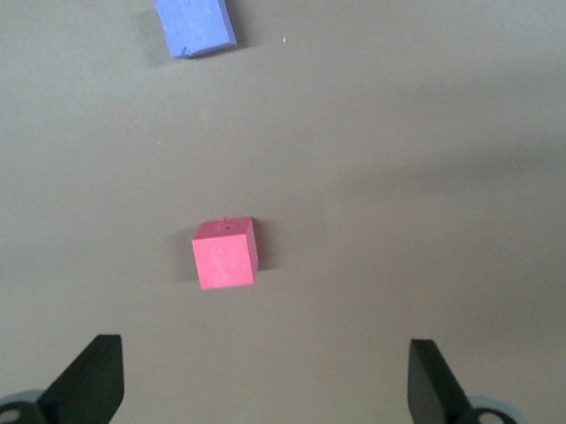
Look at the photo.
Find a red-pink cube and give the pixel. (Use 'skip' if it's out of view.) (224, 254)
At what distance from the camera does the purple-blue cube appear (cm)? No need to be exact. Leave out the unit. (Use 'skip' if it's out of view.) 46
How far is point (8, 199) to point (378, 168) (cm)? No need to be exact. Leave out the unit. 44
